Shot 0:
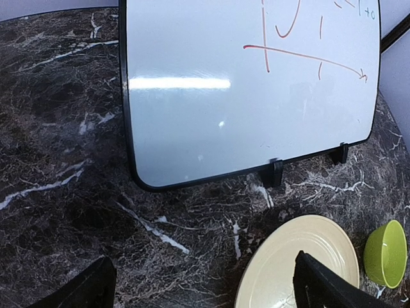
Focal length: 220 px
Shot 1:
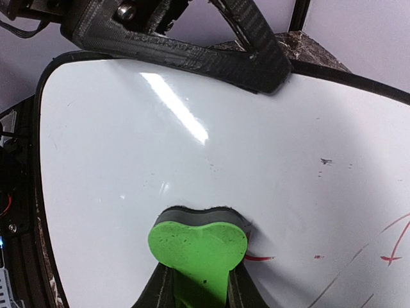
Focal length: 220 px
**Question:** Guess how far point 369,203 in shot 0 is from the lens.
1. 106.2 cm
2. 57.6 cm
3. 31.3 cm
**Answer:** 3.

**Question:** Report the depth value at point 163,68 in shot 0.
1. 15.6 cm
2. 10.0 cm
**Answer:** 1.

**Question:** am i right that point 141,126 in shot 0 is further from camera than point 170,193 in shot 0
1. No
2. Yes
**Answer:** 1.

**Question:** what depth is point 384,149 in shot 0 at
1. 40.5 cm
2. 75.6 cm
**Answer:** 1.

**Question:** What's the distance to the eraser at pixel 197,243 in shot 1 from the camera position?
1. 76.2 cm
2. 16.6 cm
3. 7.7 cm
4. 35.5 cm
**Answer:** 3.

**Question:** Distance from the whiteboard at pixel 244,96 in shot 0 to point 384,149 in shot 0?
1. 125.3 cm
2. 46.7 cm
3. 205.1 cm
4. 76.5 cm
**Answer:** 2.

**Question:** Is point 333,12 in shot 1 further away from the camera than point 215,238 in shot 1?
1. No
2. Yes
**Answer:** 2.

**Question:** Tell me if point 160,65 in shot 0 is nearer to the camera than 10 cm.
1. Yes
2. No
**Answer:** 2.

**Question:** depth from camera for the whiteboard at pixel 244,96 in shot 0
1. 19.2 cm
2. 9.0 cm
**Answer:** 1.

